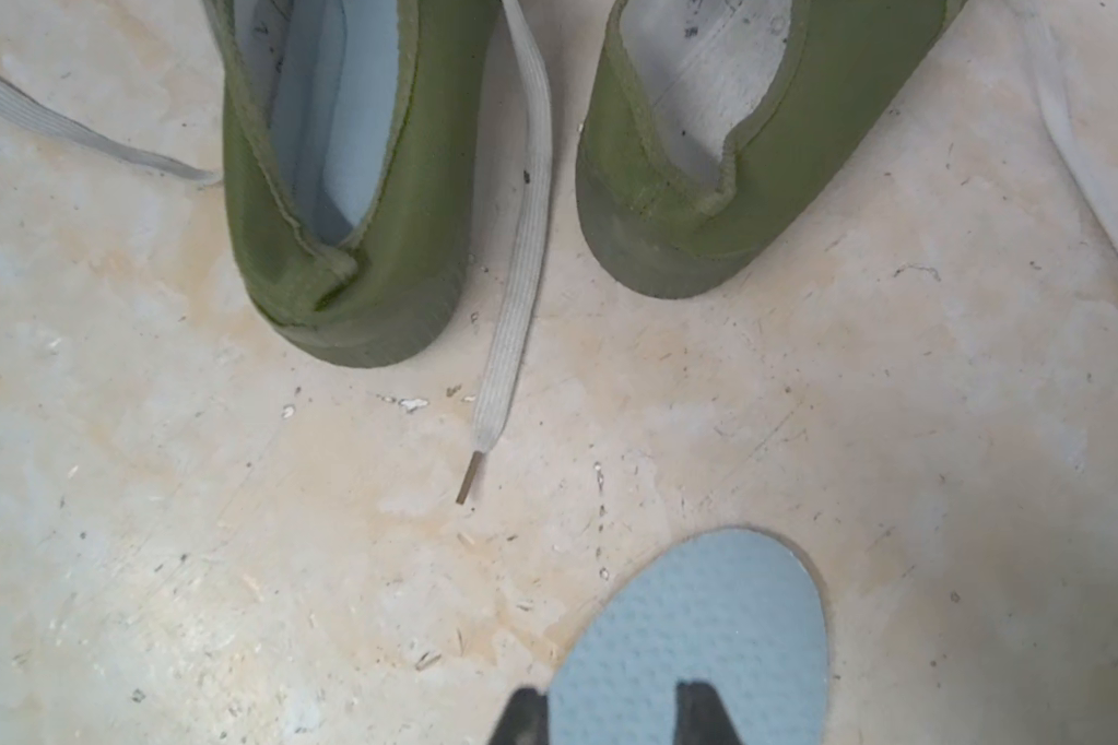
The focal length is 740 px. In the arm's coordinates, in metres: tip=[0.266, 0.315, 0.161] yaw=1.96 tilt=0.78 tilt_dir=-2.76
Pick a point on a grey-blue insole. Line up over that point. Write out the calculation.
Grey-blue insole: pixel (719, 616)
Going straight down, the gripper lands at: (615, 601)
Error right in the image: about 0.032 m
Error up in the image: about -0.003 m
Image right, in the arm's axes = (cos(yaw), sin(yaw)) = (cos(1.96), sin(1.96)) = (-0.379, 0.925)
Image up, in the arm's axes = (-sin(yaw), cos(yaw)) = (-0.925, -0.379)
Move = error right * image right + error up * image up = 0.032 * (-0.379, 0.925) + (-0.003) * (-0.925, -0.379) = (-0.009, 0.031) m
Target = tip + move = (0.266, 0.315) + (-0.009, 0.031) = (0.257, 0.346) m
Length of the move = sqrt((-0.009)^2 + 0.031^2) = 0.032 m
Already lined up (within 0.02 m)? 0.032 >= 0.02, so no
